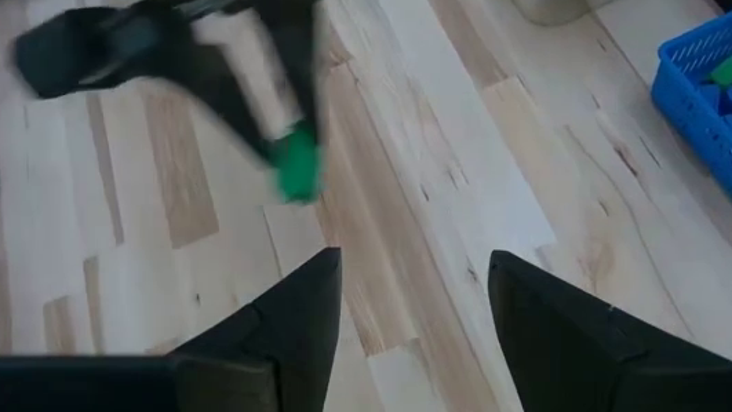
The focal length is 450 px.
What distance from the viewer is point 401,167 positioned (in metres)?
0.392

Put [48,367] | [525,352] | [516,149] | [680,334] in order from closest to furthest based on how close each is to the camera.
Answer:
[48,367], [525,352], [680,334], [516,149]

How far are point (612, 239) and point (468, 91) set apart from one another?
173mm

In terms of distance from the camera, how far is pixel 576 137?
0.373m

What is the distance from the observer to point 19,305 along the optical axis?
417 mm

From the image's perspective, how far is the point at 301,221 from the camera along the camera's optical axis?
394 mm

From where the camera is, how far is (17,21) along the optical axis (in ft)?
1.742

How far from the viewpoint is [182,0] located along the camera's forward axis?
189mm

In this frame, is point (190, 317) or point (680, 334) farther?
point (190, 317)

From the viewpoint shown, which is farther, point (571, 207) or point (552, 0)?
point (552, 0)

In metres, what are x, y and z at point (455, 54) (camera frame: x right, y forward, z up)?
(0.085, 0.416, 0.143)

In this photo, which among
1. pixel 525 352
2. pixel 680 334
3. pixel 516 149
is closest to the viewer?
pixel 525 352

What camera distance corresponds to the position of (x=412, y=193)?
384mm

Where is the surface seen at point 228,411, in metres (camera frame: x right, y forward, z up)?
(-0.014, 0.046, -0.021)

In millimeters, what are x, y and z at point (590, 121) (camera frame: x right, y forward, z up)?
(192, 374, 72)

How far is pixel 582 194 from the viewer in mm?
359

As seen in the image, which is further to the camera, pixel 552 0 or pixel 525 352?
pixel 552 0

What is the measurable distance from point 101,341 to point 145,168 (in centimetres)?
16.0

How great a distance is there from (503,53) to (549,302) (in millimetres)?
379

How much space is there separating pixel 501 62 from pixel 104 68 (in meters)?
0.323

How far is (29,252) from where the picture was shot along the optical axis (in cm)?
43.2

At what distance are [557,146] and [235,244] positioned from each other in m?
0.291

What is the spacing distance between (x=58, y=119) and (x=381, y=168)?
354mm
